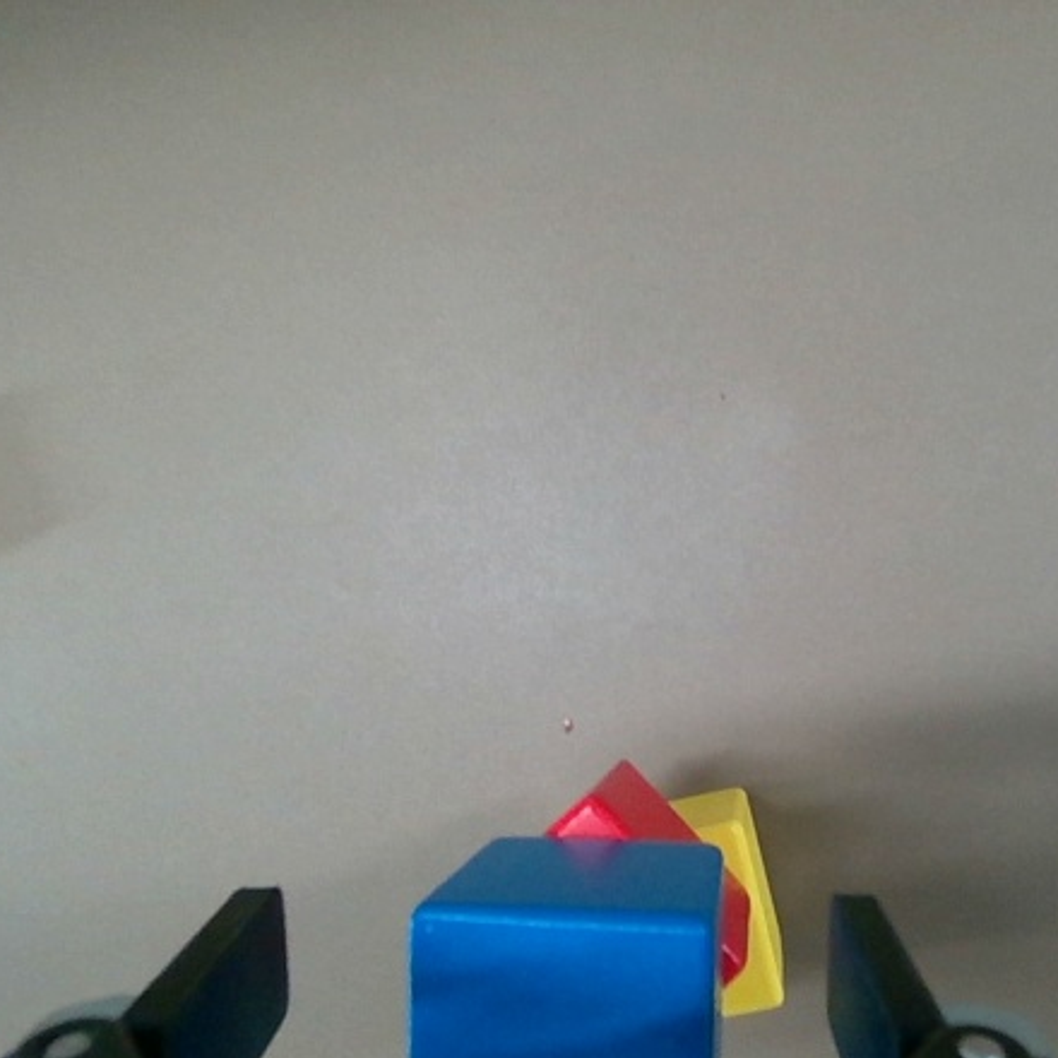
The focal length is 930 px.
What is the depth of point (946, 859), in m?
0.28
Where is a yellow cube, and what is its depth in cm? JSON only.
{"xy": [715, 816], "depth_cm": 25.7}
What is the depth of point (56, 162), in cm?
32.3
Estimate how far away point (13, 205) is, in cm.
32.4
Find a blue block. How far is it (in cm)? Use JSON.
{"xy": [561, 955], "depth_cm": 14.1}
